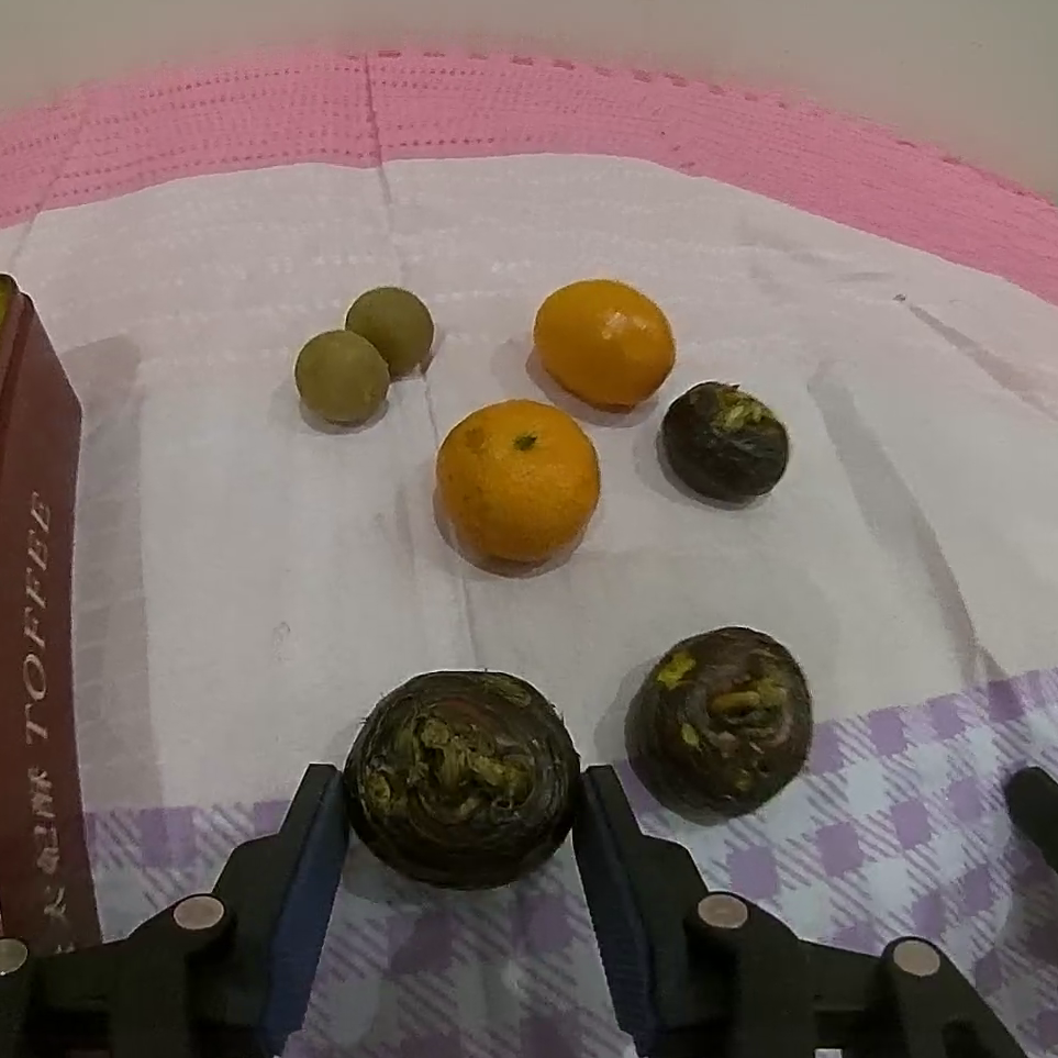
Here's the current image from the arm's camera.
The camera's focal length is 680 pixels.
- To centre the open gold toffee tin @ [22, 568] in the next shot, should the wrist yaw right or left?
- left
- To slide the open gold toffee tin @ [22, 568] away from the centre of the photo, which side of it should I push, right or left?
- right
